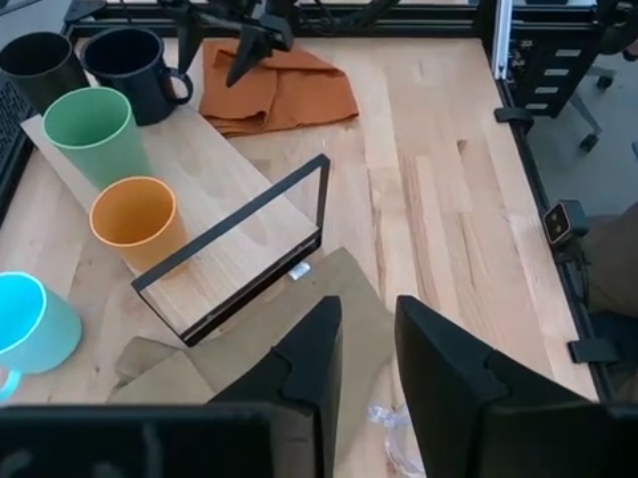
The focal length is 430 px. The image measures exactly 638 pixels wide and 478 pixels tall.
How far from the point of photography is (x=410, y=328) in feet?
0.292

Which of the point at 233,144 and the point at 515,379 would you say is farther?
the point at 233,144

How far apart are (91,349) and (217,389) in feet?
0.525

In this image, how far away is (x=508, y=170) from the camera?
2.127 feet

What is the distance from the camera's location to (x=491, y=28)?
75.9cm

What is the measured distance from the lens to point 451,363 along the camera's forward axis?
0.069 m

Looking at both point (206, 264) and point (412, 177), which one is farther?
point (412, 177)

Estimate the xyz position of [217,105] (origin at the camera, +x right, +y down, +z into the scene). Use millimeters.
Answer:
(-158, -208, 675)

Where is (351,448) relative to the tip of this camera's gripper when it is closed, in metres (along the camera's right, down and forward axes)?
(0.021, 0.196, 0.329)

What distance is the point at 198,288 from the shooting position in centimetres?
49.3

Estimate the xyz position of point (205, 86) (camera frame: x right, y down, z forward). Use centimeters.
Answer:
(-18.2, -24.5, 69.8)

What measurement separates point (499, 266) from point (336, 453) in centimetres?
31.6

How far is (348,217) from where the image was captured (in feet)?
1.973

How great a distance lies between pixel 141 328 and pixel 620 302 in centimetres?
84.6

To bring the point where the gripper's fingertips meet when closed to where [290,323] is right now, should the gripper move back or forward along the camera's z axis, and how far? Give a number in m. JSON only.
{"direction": "forward", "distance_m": 0.394}

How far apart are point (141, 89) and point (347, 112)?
31.1cm

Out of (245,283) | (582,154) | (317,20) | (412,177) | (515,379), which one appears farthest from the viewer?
(582,154)

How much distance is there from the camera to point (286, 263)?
1.746 ft

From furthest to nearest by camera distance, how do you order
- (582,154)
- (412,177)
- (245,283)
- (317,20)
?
(582,154) → (317,20) → (412,177) → (245,283)

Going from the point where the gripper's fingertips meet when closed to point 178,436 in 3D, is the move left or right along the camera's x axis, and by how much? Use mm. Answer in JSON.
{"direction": "left", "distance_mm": 25}

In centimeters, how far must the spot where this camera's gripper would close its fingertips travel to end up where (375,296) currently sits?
43.7

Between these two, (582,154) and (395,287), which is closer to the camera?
(395,287)

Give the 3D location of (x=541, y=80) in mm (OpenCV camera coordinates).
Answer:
(451, -321, 856)

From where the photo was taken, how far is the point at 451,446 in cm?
7.0

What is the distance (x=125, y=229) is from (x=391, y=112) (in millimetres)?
459

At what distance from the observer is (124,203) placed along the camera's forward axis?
0.438m

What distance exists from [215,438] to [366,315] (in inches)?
19.36
